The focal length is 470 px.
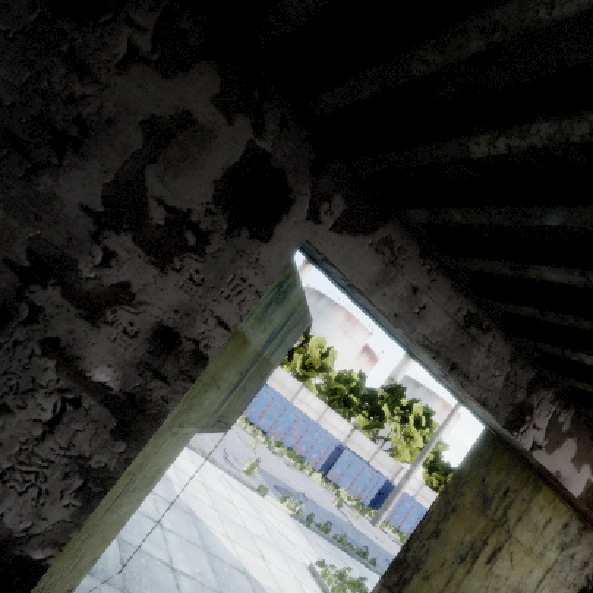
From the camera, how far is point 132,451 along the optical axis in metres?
2.97

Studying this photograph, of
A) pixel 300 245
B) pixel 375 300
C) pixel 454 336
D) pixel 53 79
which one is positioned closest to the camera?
pixel 53 79

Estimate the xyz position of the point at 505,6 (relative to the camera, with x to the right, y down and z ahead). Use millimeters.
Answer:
(708, -1000, 1681)

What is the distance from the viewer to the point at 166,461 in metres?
4.32

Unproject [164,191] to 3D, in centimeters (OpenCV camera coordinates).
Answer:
(-82, -65, 279)

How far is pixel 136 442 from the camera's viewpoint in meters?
2.97

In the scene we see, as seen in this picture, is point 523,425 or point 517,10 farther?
point 523,425

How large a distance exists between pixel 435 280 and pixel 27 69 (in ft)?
10.3

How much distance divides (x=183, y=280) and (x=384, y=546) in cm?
2407

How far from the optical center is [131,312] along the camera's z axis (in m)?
2.82

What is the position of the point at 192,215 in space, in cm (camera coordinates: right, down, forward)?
(-67, -51, 290)

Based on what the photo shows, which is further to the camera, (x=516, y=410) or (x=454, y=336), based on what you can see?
(x=516, y=410)

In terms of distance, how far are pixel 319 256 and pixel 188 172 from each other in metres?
1.16

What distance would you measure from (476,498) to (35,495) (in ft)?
12.9

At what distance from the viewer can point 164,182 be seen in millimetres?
2784

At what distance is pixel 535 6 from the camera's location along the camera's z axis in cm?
163

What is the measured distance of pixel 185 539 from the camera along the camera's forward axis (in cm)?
797

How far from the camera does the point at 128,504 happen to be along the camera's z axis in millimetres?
4103

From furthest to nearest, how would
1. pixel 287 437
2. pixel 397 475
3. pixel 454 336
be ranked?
pixel 397 475, pixel 287 437, pixel 454 336

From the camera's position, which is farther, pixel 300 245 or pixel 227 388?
pixel 227 388

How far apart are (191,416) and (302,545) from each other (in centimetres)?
1063

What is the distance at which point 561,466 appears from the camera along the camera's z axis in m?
4.81

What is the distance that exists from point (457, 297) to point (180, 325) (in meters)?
2.24
